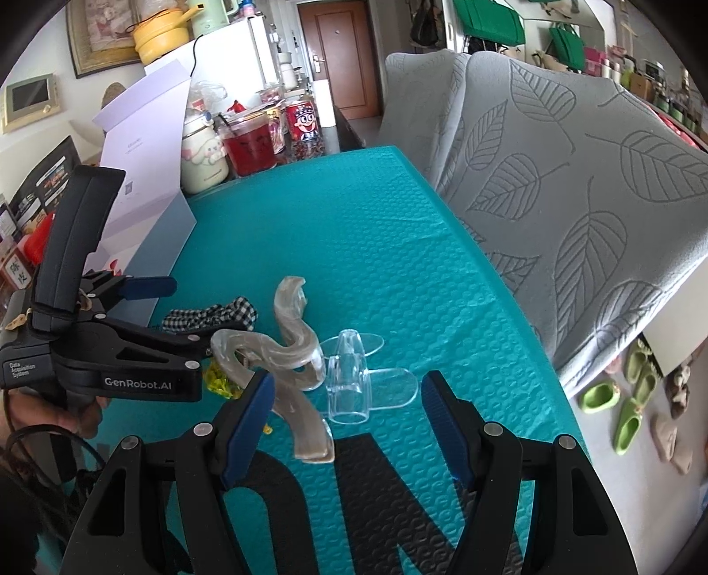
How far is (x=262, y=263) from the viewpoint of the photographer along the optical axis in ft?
0.820

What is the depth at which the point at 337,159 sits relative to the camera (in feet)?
1.150

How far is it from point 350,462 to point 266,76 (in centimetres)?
115.1

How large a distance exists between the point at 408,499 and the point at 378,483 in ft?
0.062

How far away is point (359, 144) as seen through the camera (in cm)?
46.2

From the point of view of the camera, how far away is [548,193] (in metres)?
0.249

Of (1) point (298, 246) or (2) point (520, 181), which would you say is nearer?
(1) point (298, 246)

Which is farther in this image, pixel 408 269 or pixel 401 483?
pixel 408 269

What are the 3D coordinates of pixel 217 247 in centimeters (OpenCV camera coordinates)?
(-15.0, -6.2, 28.4)

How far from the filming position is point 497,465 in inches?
2.16

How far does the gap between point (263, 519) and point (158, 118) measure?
52.5cm

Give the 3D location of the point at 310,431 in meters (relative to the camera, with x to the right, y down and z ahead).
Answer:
(-0.017, 0.060, 0.116)

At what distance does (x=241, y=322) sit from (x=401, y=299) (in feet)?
0.372

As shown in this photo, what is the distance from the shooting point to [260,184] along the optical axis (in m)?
0.361

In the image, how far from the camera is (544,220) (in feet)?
0.857

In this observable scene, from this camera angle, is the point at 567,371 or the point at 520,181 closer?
the point at 567,371

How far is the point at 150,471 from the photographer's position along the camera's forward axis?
54 millimetres
